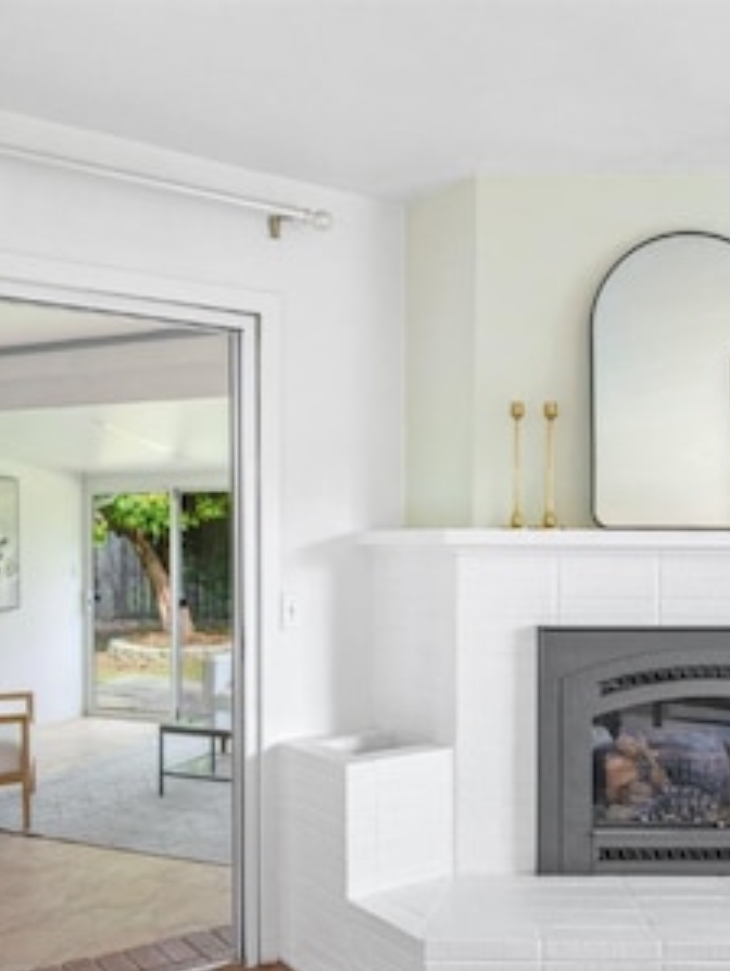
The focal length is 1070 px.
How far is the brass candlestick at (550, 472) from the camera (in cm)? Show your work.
Endpoints: (550, 400), (549, 529)
Actual size ≈ 37.6 cm
Size in pixels = sqrt((550 - 549)^2 + (529 - 400)^2) = 129 px
Depth = focal length * actual size / size in pixels = 1070 * 37.6 / 129 = 311.9 cm
